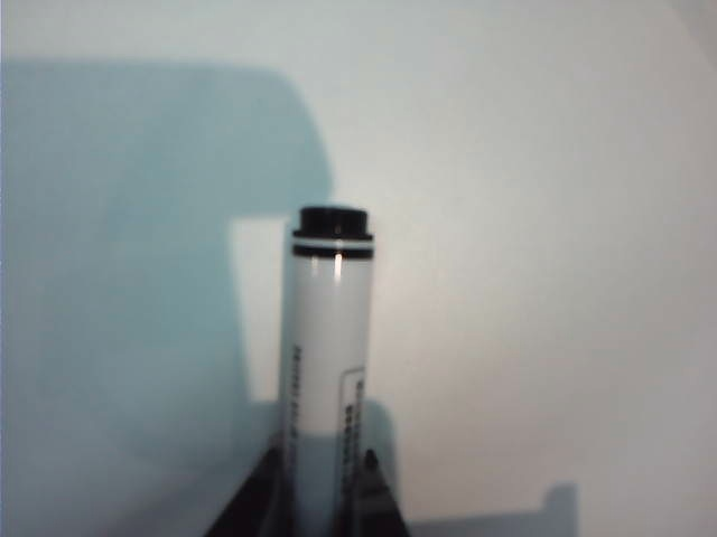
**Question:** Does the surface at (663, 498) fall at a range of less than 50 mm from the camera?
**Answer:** no

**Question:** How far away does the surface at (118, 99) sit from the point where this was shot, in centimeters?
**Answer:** It's roughly 9.2 cm from the lens.

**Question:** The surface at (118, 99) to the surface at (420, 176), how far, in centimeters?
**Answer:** roughly 5.7 cm

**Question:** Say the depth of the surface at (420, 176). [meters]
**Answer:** That's 0.101 m.

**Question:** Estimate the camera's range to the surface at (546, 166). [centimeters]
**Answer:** 10.4 cm or so.

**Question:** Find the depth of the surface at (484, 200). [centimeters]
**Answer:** It's roughly 10.4 cm from the lens.

